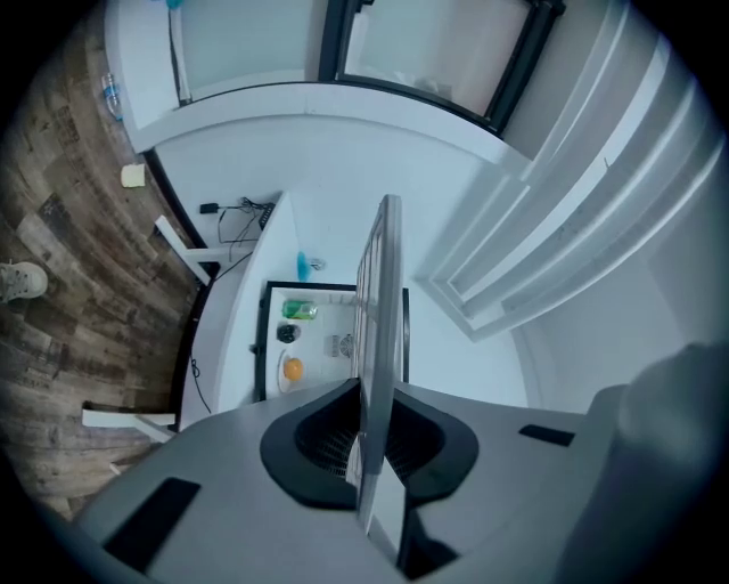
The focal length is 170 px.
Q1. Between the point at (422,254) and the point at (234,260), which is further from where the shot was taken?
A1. the point at (422,254)

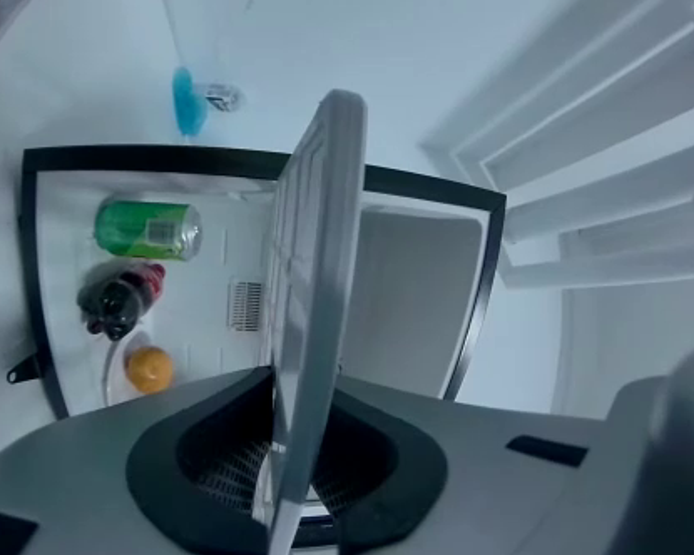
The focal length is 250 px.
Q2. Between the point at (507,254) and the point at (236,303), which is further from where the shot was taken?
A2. the point at (507,254)

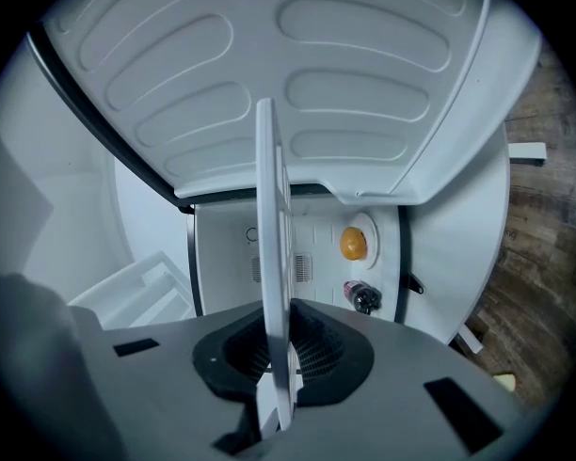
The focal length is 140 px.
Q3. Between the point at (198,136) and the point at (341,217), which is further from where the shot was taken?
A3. the point at (341,217)

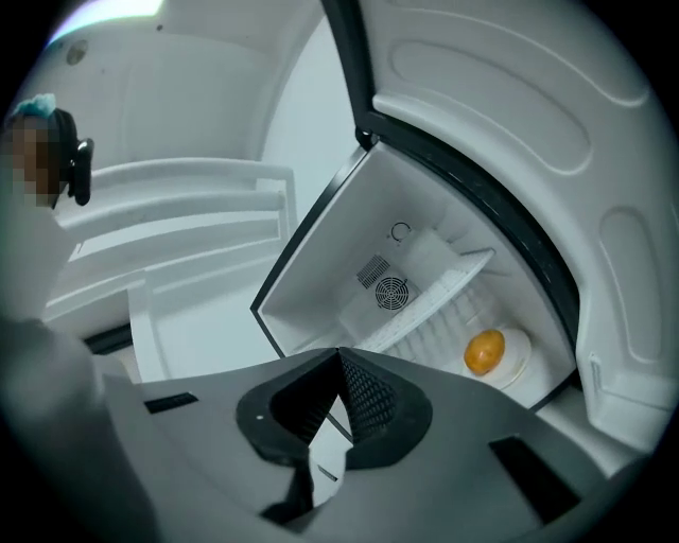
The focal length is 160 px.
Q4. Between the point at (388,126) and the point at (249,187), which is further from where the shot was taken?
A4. the point at (249,187)

